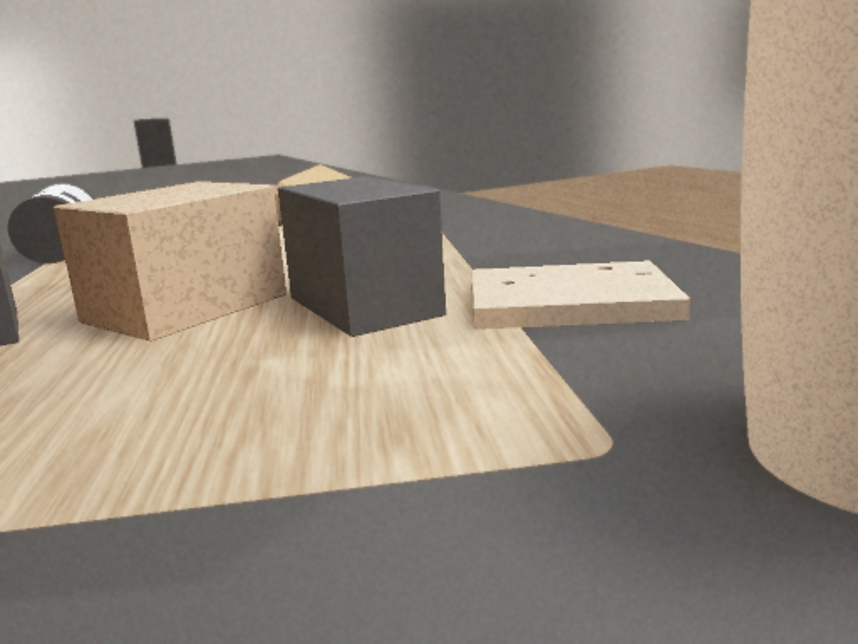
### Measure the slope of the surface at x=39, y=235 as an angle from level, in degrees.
90 degrees.

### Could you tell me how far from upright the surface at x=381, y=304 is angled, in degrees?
0 degrees.

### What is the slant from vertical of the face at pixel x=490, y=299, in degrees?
89 degrees.

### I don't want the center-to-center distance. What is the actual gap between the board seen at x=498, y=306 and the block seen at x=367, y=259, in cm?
1.3 cm.

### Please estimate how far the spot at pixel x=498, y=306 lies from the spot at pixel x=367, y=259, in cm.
6.3 cm.

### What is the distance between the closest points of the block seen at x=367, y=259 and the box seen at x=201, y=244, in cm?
0.9 cm.

